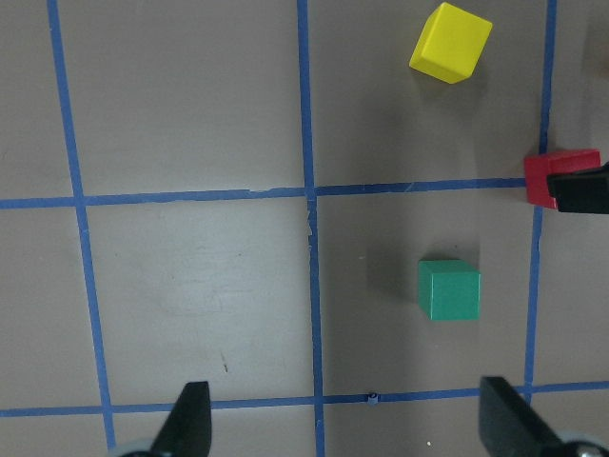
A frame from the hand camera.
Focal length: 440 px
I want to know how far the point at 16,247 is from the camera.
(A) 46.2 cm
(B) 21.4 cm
A

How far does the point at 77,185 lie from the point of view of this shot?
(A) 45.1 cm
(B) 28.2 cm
A

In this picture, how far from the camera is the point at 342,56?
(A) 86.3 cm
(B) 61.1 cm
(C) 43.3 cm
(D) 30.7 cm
C

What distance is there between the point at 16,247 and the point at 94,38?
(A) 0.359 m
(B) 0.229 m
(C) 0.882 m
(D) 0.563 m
B

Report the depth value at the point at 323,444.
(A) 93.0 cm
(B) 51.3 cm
B

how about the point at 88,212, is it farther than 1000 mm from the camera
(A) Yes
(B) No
B

